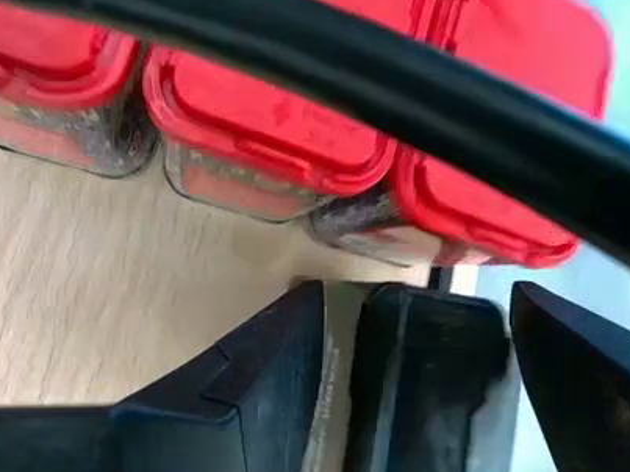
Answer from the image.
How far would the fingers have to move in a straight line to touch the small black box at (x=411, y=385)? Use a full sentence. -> Right now, the small black box at (x=411, y=385) is 21 millimeters from the gripper tips.
